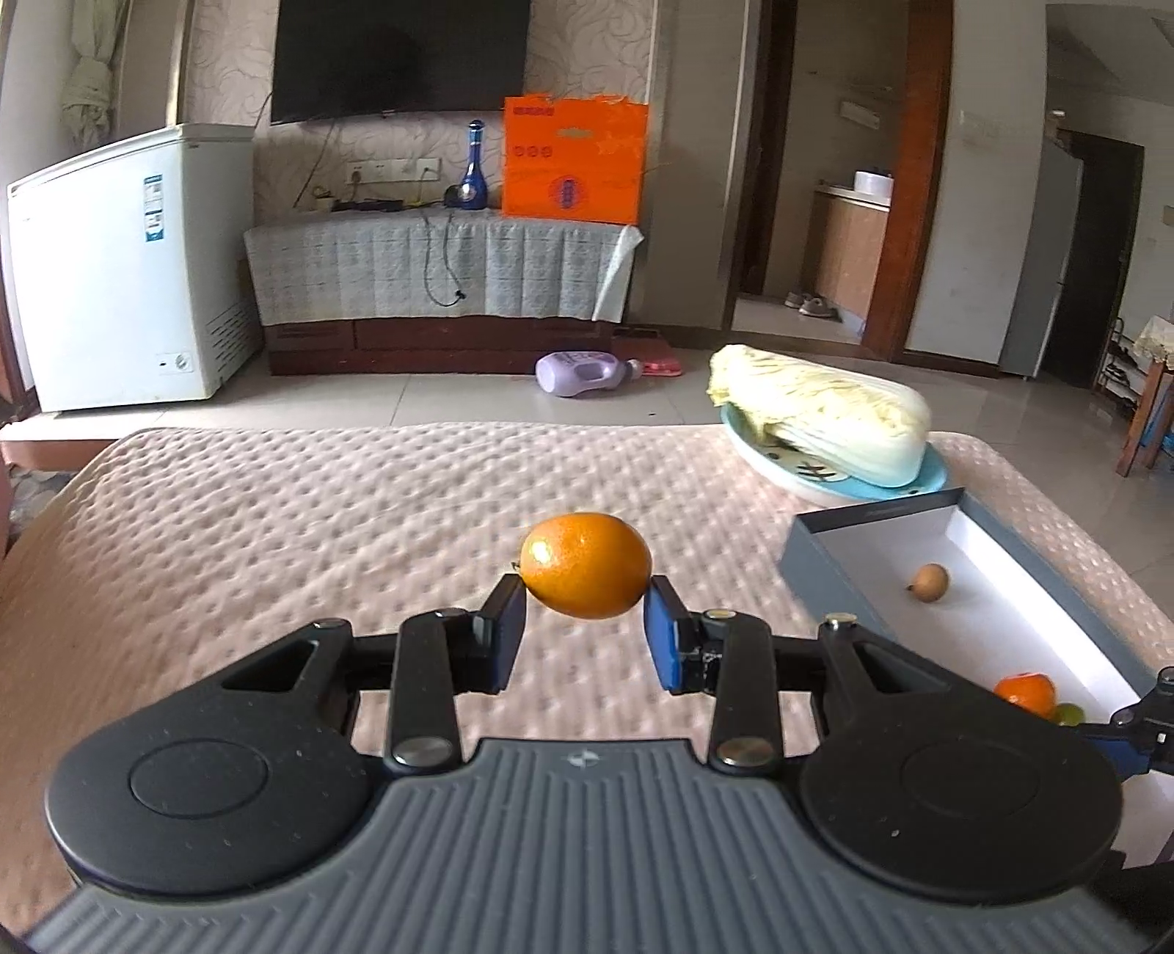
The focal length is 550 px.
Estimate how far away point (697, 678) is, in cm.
10.2
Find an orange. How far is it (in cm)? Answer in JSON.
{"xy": [585, 564], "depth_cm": 13.8}
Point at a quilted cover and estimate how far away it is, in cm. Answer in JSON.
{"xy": [189, 548], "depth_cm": 28.0}
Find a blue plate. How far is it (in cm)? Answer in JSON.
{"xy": [808, 485], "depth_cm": 35.6}
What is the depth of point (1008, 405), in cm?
220.8
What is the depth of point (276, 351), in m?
1.588
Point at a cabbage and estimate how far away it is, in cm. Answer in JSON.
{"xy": [866, 425], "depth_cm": 38.1}
